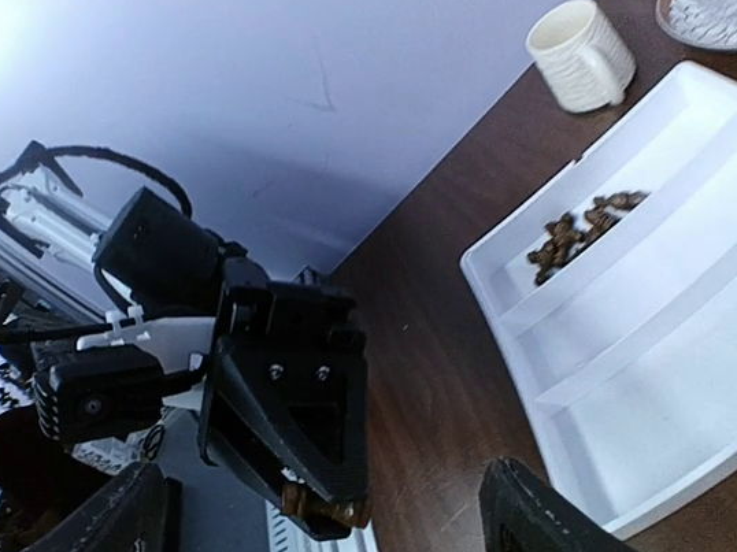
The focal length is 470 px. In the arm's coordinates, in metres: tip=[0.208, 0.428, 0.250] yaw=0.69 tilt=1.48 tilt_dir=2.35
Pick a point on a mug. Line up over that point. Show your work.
Mug: pixel (577, 52)
Where the gripper would land: below the picture
Offset right in the picture: about 0.216 m
Offset up in the picture: about 0.364 m
Picture right, in the arm's axes = (cos(yaw), sin(yaw)) = (cos(0.69), sin(0.69)) = (0.771, 0.637)
Picture up, in the arm's axes = (-sin(yaw), cos(yaw)) = (-0.637, 0.771)
Move = offset right * picture right + offset up * picture up = 0.216 * (0.771, 0.637) + 0.364 * (-0.637, 0.771) = (-0.065, 0.418) m
Goal = tip + move = (0.208, 0.428) + (-0.065, 0.418) = (0.143, 0.846) m
Distance to move = sqrt((-0.065)^2 + 0.418^2) = 0.423 m
Lined up before moving (within 0.02 m)? 0.423 >= 0.02, so no
